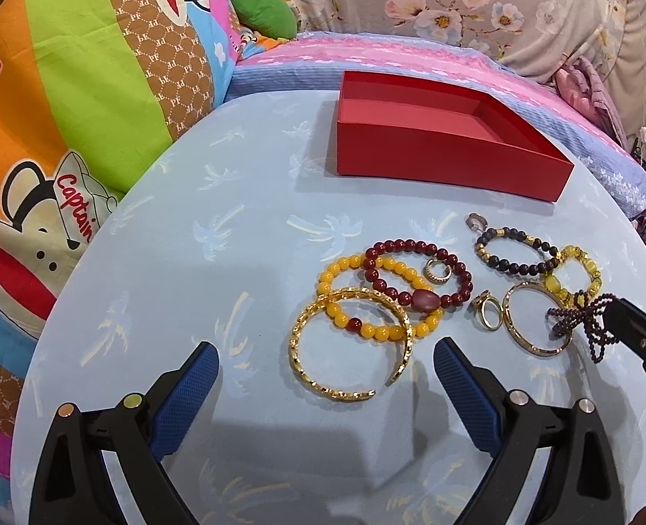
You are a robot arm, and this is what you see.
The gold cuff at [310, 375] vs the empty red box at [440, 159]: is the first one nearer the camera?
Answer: Yes
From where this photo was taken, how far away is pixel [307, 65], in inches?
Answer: 17.3 inches
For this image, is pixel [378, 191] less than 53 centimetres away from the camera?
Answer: Yes
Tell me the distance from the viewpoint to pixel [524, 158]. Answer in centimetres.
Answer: 18.5 centimetres
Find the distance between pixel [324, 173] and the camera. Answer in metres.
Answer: 0.233 metres
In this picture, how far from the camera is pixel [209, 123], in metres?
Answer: 0.335 metres
